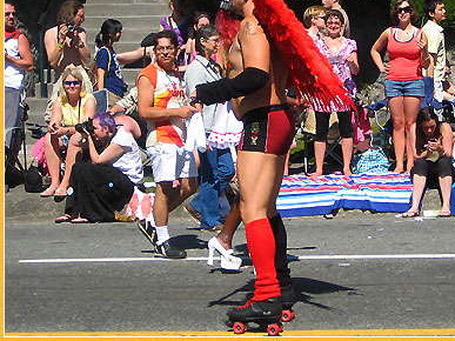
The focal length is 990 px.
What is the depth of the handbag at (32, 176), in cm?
1127.3
